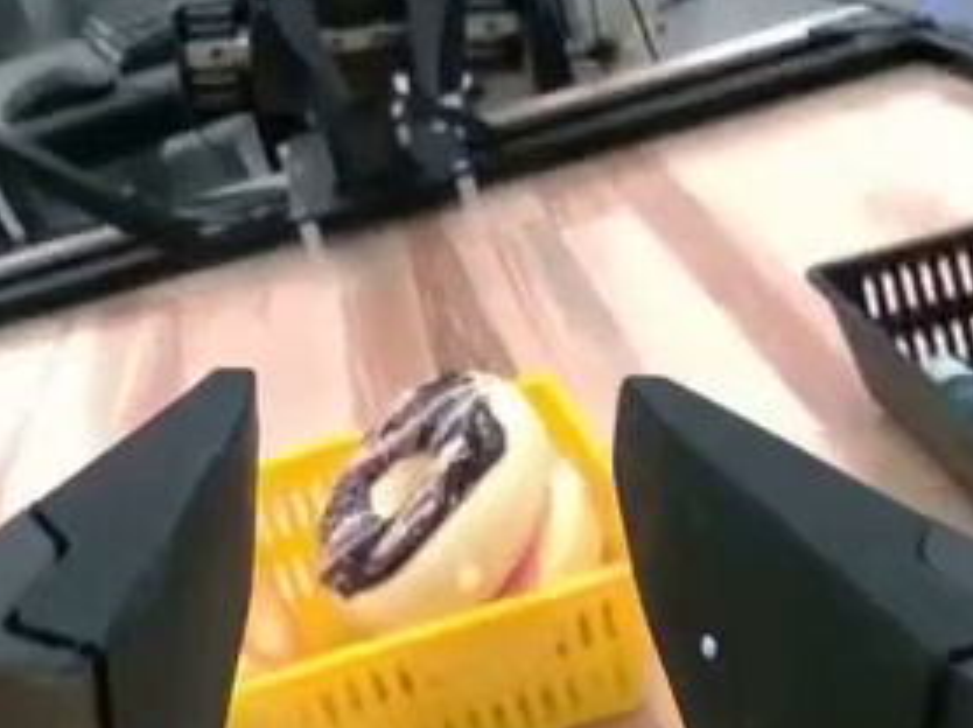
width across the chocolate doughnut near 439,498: 0.08 meters
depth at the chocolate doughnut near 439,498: 0.31 meters
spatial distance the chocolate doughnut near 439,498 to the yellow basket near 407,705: 0.05 meters
